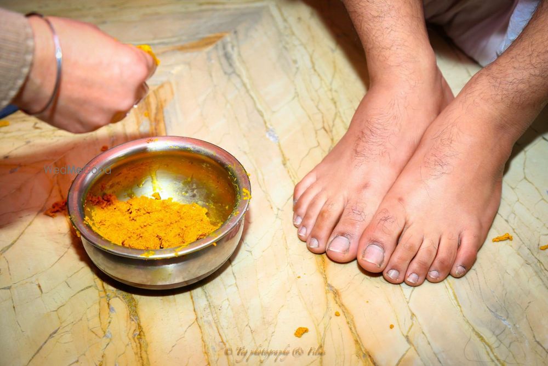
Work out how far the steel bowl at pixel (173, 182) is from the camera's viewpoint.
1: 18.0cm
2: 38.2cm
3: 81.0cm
3
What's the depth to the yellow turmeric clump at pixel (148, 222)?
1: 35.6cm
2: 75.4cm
2
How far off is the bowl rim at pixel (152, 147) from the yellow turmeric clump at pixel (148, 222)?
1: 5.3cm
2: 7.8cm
2
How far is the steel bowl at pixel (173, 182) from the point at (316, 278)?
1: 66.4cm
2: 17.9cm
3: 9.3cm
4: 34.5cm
2
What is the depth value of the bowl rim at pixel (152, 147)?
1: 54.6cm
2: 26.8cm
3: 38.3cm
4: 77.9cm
4
